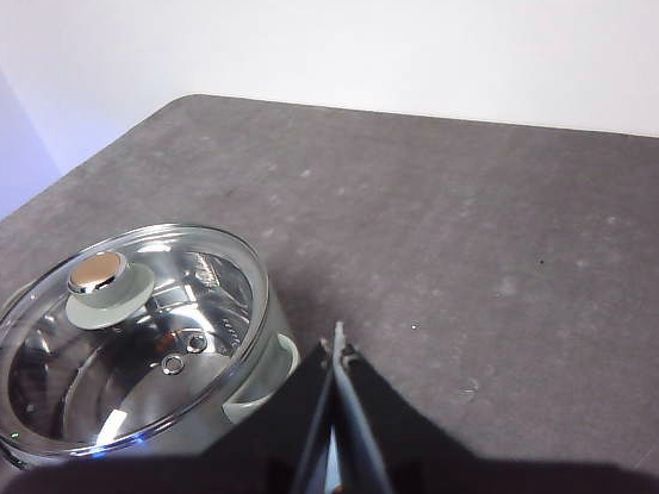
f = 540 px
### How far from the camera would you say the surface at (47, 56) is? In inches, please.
49.5 inches

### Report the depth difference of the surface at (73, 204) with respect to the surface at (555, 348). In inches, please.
13.8 inches

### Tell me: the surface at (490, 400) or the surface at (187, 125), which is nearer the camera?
the surface at (490, 400)

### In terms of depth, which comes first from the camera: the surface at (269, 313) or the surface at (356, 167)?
the surface at (269, 313)

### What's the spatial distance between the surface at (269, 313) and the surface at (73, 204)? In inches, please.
22.5 inches

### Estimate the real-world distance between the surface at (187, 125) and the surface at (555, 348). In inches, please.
29.7 inches

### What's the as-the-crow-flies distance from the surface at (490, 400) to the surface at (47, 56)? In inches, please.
49.4 inches

